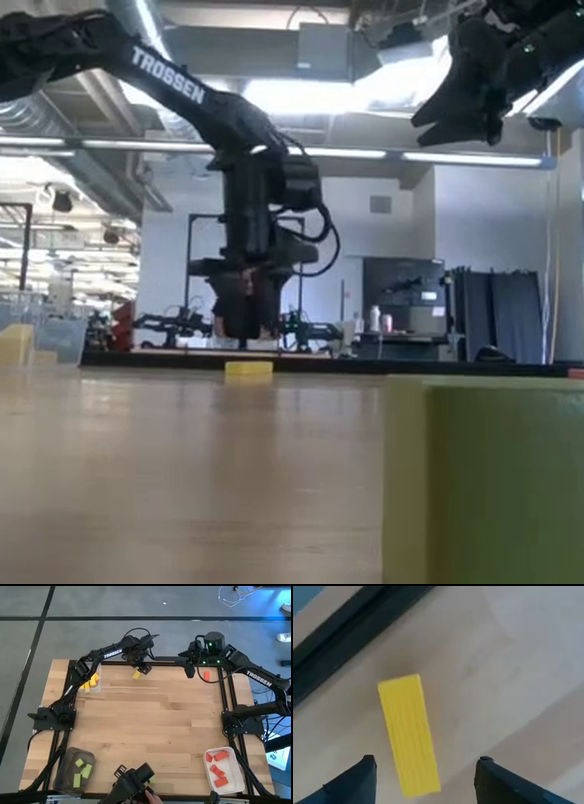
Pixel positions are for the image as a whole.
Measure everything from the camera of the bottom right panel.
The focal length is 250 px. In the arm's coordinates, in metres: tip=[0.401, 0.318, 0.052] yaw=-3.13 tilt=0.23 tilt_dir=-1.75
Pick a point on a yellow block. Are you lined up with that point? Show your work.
Yellow block: pixel (408, 735)
Going straight down, the gripper lands at: (417, 752)
Offset right in the picture ≈ -0.005 m
Offset up in the picture ≈ 0.010 m
Picture right, in the arm's axes = (cos(yaw), sin(yaw)) = (cos(-3.13), sin(-3.13)) = (-1.000, -0.012)
Picture up, in the arm's axes = (-sin(yaw), cos(yaw)) = (0.012, -1.000)
Move = offset right × picture right + offset up × picture up = -0.005 × (-1.000, -0.012) + 0.010 × (0.012, -1.000) = (0.005, -0.010) m
New position = tip + move = (0.401, 0.318) + (0.005, -0.010) = (0.406, 0.308) m
Length of the move = √(0.005² + (-0.010)²) = 0.011 m
Lined up (within 0.02 m)? 0.011 < 0.02, so yes
